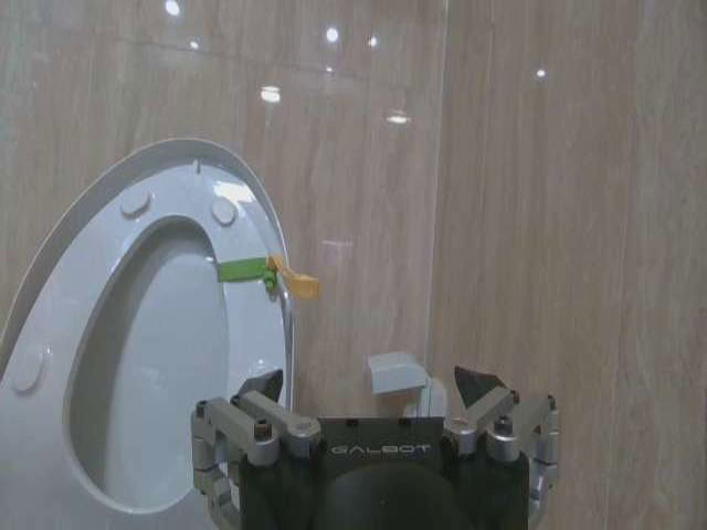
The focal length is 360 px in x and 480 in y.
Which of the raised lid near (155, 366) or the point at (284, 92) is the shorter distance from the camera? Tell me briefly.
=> The raised lid near (155, 366) is nearer the lens.
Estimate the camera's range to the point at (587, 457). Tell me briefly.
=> It's about 348 millimeters away.
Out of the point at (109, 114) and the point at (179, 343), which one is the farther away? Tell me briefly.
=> The point at (109, 114) is further.
